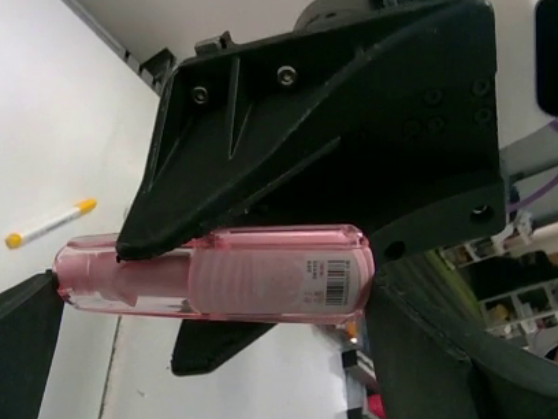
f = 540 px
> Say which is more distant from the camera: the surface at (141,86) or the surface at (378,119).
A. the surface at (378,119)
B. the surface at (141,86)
B.
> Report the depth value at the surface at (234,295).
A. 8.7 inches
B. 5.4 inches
B.
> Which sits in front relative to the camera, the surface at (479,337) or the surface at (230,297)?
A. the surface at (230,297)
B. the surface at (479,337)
B.
